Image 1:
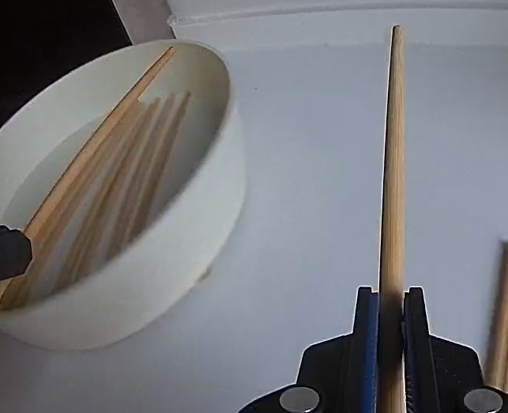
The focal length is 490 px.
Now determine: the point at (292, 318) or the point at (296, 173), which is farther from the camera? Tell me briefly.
The more distant is the point at (296, 173).

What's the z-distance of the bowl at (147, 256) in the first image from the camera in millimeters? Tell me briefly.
Estimated at 273 mm.

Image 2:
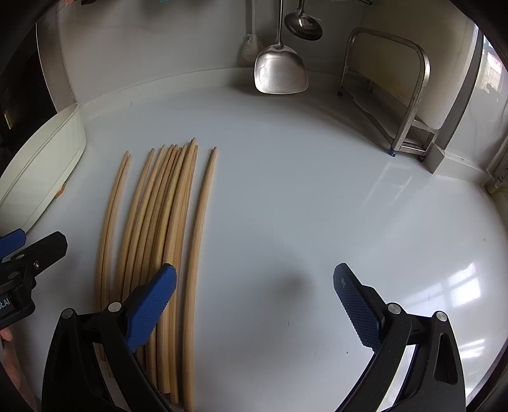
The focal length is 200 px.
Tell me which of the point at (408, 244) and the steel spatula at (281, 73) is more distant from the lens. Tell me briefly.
Looks like the steel spatula at (281, 73).

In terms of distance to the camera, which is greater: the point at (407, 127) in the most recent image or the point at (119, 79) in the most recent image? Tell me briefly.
That would be the point at (119, 79) in the most recent image.

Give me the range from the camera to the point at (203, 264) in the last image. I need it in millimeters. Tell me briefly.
133 mm.

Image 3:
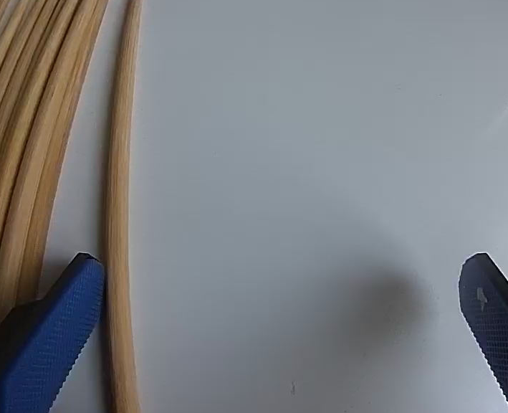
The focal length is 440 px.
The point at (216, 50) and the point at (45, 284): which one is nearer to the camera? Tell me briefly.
The nearer one is the point at (45, 284).

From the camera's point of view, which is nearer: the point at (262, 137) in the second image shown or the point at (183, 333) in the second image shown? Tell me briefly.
Pretty sure it's the point at (183, 333) in the second image shown.

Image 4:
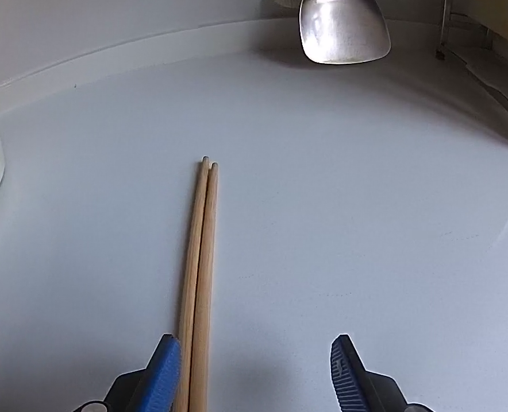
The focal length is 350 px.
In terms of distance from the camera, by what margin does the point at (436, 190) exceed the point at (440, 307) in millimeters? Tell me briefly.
58 mm more distance.

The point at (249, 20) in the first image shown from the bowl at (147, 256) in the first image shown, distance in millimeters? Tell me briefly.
My estimate is 331 mm.

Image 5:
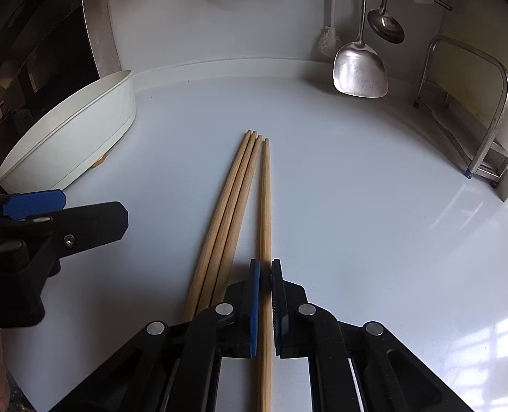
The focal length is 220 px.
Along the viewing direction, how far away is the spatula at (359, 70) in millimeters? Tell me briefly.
I'd say 258 mm.

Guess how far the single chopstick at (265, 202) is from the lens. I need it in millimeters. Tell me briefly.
160 mm.

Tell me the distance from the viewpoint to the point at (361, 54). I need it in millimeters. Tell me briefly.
About 245 mm.

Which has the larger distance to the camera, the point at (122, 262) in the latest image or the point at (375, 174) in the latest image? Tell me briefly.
The point at (375, 174) in the latest image.

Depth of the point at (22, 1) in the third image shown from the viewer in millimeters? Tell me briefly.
It's 174 mm away.

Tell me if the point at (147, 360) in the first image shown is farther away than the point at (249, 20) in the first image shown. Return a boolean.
False

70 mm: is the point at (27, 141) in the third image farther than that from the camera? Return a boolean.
True

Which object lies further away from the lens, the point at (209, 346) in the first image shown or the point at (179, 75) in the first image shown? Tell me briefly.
The point at (179, 75) in the first image shown lies farther out.

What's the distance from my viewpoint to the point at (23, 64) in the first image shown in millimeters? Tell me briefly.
The camera is 610 mm from the point at (23, 64) in the first image shown.

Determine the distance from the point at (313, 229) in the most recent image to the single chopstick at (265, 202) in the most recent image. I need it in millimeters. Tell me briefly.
40 mm or so.

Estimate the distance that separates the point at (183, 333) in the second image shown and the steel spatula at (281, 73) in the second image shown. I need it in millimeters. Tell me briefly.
It's about 363 mm.

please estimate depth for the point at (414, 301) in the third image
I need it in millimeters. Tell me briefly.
I'd say 122 mm.

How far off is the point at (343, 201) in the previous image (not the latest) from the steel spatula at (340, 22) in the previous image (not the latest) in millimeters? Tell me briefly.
Close to 216 mm.

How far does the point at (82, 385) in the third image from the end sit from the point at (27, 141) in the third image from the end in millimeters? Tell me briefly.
I get 82 mm.

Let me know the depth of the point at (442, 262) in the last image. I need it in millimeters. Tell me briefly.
Close to 117 mm.

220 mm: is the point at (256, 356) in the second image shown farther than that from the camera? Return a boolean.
False

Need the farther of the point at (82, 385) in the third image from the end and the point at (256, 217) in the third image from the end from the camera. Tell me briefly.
The point at (256, 217) in the third image from the end is further away.

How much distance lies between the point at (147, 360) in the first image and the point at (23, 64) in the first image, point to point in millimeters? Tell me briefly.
It's about 490 mm.

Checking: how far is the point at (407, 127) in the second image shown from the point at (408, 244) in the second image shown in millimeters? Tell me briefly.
roughly 152 mm

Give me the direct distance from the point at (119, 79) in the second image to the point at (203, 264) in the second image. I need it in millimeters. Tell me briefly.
Just about 475 mm.

